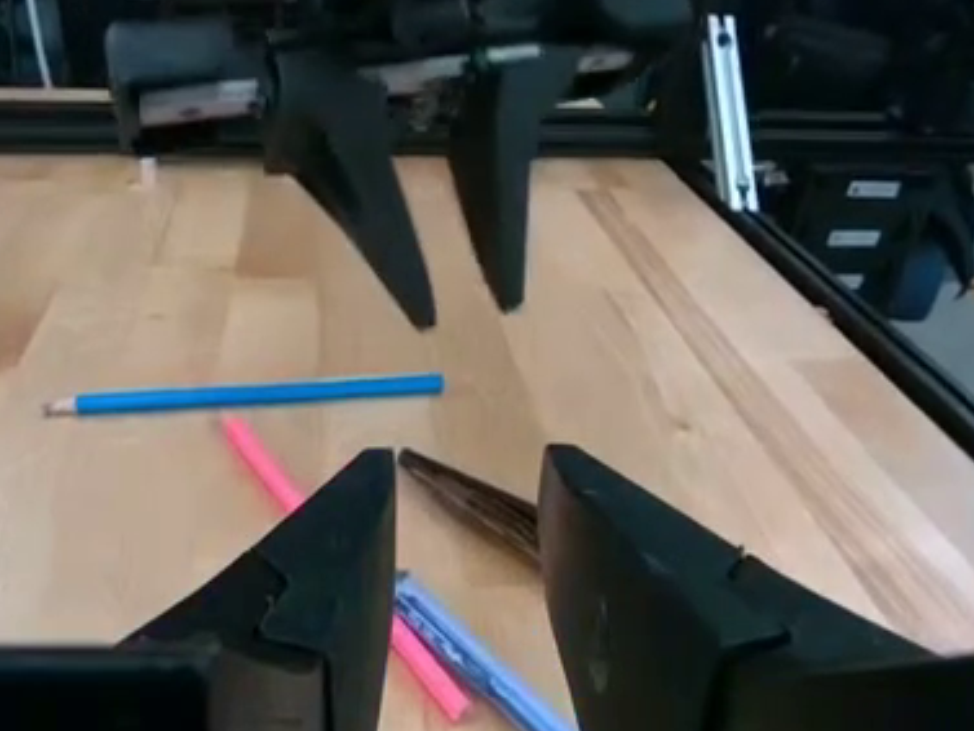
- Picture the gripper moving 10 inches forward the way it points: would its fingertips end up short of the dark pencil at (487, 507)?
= No
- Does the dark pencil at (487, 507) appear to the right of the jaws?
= Yes
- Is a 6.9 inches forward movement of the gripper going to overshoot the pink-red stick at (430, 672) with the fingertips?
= Yes
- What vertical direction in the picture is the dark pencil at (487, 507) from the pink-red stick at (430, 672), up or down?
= up
